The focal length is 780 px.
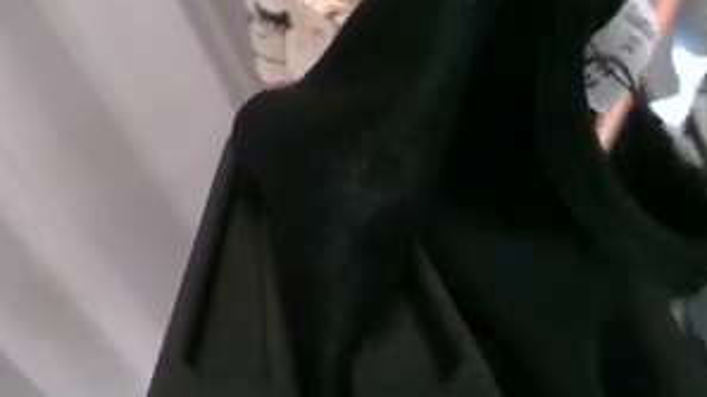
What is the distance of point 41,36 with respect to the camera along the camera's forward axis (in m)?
0.878

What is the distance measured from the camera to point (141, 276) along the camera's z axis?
1167 mm

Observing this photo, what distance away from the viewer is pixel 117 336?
47.74 inches

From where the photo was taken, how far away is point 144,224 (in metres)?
1.120

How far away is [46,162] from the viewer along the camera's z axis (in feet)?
3.185

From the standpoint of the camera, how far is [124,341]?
122.8 centimetres

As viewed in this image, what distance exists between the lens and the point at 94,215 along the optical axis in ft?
3.475

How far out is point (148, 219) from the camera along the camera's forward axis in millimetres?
1118

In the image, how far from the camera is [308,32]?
55.8cm
